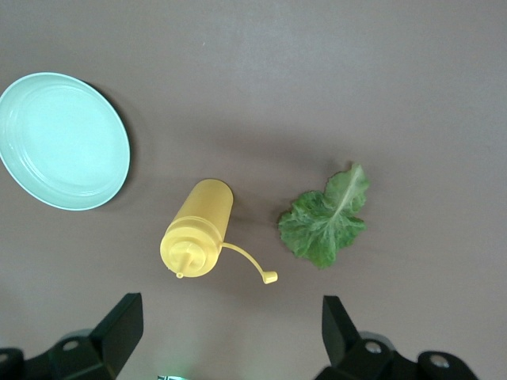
If someone who confuses left with right were asked to point at the object on the right here, which would they point at, the leaf at <321, 225> or the yellow bottle at <192, 243>?
Options: the yellow bottle | the leaf
the yellow bottle
Suppose an object were set at the exact midpoint of the leaf at <321, 225> and the yellow bottle at <192, 243>. Would it show up right of the leaf at <321, 225> in the image?
Options: no | yes
no
